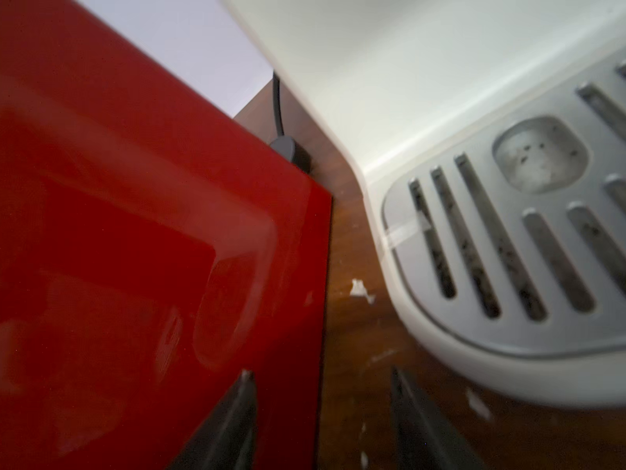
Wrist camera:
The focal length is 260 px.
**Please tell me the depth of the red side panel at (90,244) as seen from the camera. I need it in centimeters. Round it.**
7 cm.

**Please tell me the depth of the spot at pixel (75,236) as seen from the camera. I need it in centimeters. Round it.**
7 cm.

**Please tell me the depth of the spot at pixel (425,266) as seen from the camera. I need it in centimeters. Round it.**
10 cm.

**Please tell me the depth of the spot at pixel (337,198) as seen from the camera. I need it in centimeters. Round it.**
17 cm.

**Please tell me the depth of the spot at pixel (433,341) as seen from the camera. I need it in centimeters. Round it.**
9 cm.

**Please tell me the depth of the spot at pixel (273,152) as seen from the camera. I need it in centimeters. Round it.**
14 cm.

